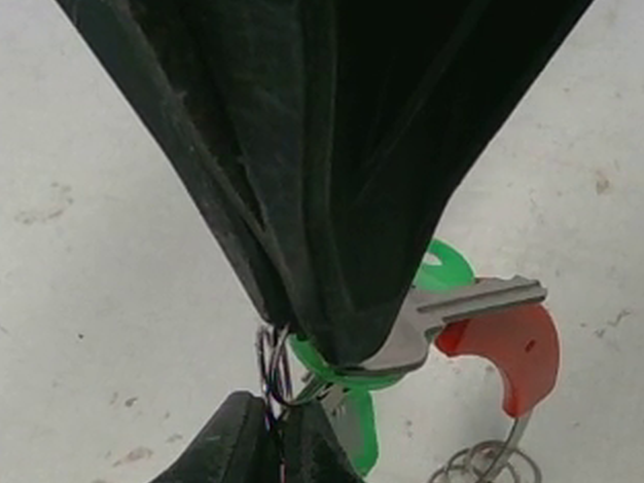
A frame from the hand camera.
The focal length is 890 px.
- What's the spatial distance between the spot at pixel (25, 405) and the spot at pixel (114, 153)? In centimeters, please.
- 11.8 centimeters
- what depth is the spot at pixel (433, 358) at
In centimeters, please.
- 29.9 centimeters
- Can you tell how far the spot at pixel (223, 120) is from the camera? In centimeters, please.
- 9.7 centimeters
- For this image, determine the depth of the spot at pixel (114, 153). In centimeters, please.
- 37.8 centimeters
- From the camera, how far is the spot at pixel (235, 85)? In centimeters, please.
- 9.0 centimeters
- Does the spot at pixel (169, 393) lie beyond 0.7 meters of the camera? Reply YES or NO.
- NO
